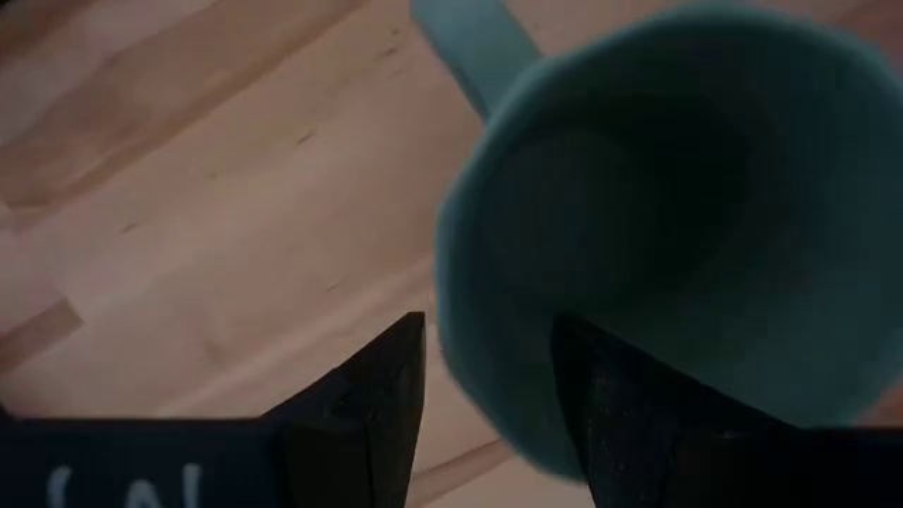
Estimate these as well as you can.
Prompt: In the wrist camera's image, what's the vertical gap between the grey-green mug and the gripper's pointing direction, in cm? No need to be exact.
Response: In the gripper's frame, the grey-green mug's up/down displacement from the approach line is 1 cm up.

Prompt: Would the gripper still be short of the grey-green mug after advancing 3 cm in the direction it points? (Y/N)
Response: Y

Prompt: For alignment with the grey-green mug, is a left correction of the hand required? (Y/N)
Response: N

